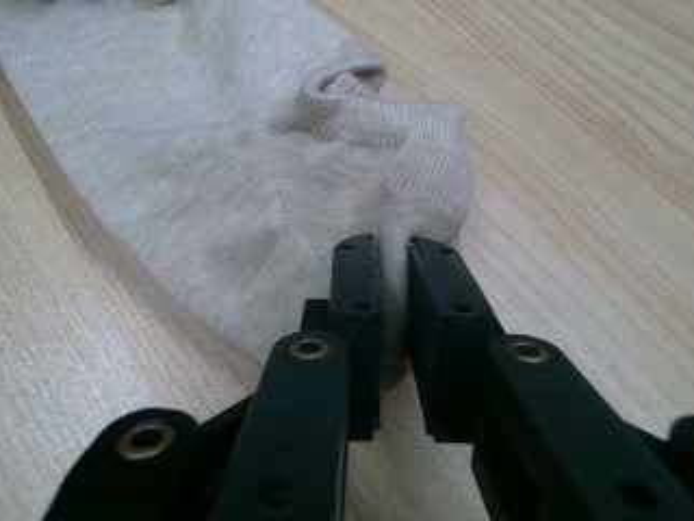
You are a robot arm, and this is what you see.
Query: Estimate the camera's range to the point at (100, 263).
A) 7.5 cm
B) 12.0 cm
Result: B)
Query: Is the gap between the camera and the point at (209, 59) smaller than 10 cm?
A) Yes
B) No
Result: B)
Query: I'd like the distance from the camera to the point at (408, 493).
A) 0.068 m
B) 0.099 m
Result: B)
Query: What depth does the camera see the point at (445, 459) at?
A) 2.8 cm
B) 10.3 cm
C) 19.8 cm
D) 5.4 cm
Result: B)
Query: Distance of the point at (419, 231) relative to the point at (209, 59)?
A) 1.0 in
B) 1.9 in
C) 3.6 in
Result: C)
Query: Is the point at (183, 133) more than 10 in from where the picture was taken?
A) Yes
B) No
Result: B)
